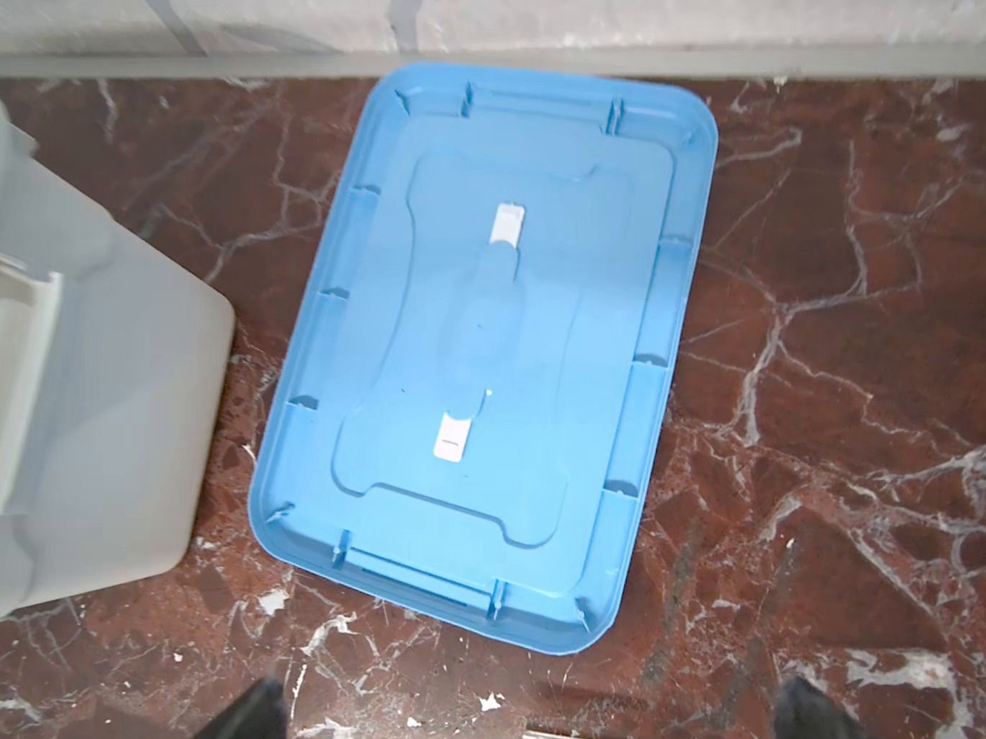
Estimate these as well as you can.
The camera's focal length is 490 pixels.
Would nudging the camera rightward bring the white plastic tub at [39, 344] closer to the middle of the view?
no
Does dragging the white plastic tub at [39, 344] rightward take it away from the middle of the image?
no
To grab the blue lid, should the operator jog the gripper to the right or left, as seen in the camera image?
left
